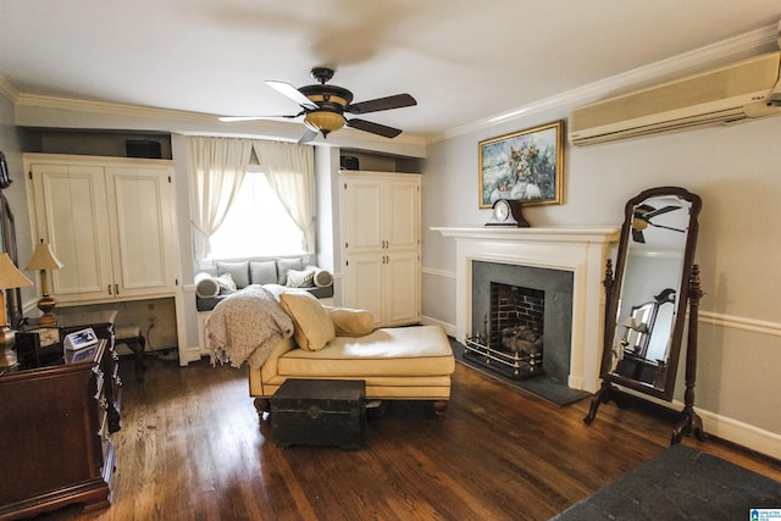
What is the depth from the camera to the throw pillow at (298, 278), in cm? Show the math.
Edge pixels: (286, 278), (313, 278)
True size parallel to the image plane ≈ 32.9 cm
Apparent size = 313 - 286 = 27 px
Focal length ≈ 400 px
Distance from the camera = focal length · true size / apparent size = 400 · 32.9 / 27 = 487.4 cm
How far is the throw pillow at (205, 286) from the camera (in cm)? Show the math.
Edge pixels: (206, 272), (206, 298)
True size parallel to the image plane ≈ 26.6 cm
Apparent size = 298 - 272 = 26 px
Distance from the camera = focal length · true size / apparent size = 400 · 26.6 / 26 = 409.2 cm
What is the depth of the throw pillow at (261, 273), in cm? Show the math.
Edge pixels: (249, 272), (277, 272)
True size parallel to the image plane ≈ 32.6 cm
Apparent size = 277 - 249 = 28 px
Distance from the camera = focal length · true size / apparent size = 400 · 32.6 / 28 = 465.7 cm
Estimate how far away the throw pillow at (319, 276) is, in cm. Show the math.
Edge pixels: (311, 277), (333, 277)
True size parallel to the image plane ≈ 25.7 cm
Apparent size = 333 - 311 = 22 px
Distance from the camera = focal length · true size / apparent size = 400 · 25.7 / 22 = 467.3 cm
